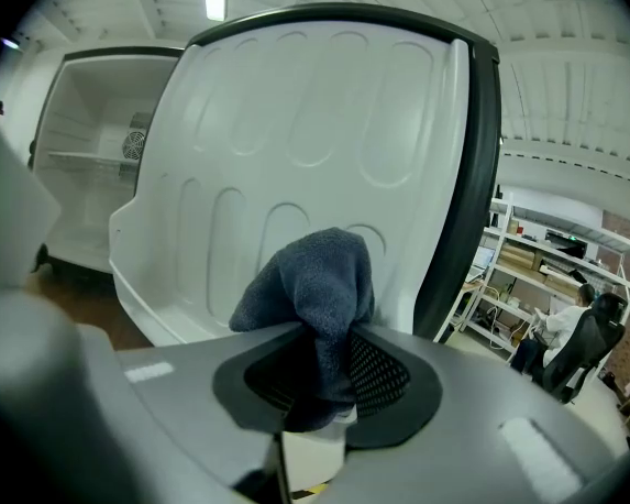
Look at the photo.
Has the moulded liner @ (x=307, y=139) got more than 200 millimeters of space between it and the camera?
No.
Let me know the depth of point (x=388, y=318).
124 millimeters.
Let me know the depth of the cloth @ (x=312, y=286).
94 millimeters.
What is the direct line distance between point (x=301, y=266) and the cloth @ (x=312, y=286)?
13 millimeters.
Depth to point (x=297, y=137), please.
114 millimeters.
